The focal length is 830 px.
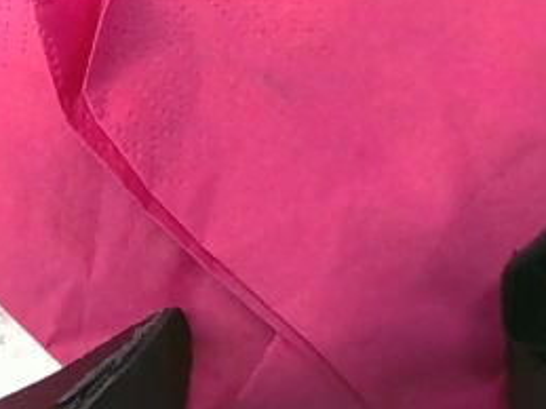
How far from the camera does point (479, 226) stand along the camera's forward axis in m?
0.146

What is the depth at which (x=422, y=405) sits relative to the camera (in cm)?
14.3

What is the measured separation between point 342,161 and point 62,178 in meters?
0.051

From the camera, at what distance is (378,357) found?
14.0cm

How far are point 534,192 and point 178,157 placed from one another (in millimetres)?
65

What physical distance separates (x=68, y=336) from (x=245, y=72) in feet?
0.186

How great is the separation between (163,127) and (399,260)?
4.7 cm

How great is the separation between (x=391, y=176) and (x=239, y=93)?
0.031 m

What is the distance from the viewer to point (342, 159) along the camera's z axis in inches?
5.82

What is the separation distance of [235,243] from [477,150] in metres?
0.047

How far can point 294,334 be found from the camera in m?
0.143

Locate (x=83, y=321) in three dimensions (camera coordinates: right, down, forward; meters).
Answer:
(-0.033, 0.021, 0.153)

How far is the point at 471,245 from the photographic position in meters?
0.145

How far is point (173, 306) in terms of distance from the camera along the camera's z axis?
148 mm

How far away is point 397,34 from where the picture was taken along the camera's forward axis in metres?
0.153

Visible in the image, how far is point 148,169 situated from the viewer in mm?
148

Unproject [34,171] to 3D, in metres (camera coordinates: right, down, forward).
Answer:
(-0.043, -0.006, 0.157)

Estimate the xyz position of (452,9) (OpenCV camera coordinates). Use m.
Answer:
(0.034, -0.037, 0.155)
